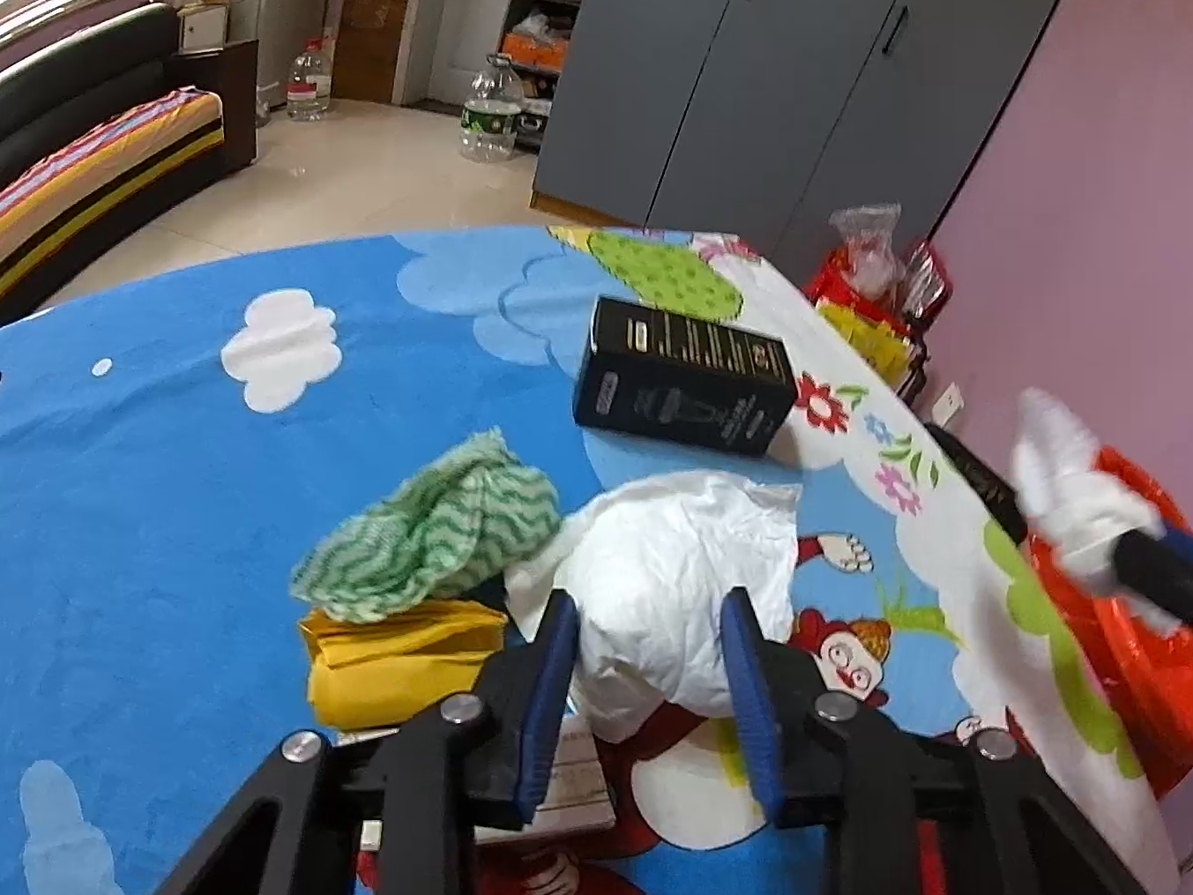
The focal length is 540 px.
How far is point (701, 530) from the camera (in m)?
0.132
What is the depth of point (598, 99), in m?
1.315
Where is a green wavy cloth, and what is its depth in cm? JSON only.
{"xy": [433, 537], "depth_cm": 13.3}
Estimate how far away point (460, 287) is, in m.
0.256
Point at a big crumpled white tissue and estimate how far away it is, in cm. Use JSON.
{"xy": [689, 572], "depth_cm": 12.1}
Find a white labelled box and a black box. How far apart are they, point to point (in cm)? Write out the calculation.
White labelled box: pixel (574, 784), depth: about 11.8 cm
Black box: pixel (684, 387), depth: about 20.4 cm
Offset in the image plane: about 11.4 cm
Depth offset = 20.4 - 11.8 = 8.6 cm
Straight-line distance = sqrt(offset in the image plane^2 + depth offset^2) = sqrt(11.4^2 + 8.6^2) = 14.3 cm
